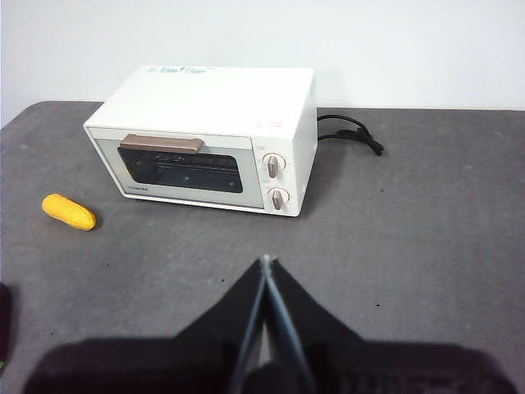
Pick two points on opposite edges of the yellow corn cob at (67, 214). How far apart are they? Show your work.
Real size ≈ 4.1 cm
Opposite edges: (64, 222), (74, 202)
Apparent size = sqrt((74 - 64)^2 + (222 - 202)^2) = 22 px
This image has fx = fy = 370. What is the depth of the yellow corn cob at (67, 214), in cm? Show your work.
Distance = focal length * real size / apparent size = 370 * 4.1 / 22 = 69.0 cm
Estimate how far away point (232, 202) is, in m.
0.68
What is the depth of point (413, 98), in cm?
88.0
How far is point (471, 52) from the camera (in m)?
0.78
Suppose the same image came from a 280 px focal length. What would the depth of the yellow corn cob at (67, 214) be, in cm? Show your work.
Distance = focal length * real size / apparent size = 280 * 4.1 / 22 = 52.2 cm
